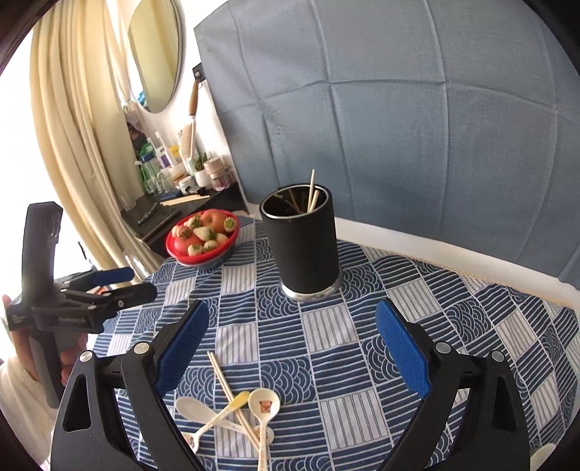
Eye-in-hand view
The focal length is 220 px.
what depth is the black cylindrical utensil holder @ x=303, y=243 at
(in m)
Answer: 0.300 m
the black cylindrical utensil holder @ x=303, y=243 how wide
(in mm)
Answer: 98 mm
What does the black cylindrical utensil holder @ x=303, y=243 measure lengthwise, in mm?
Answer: 187 mm
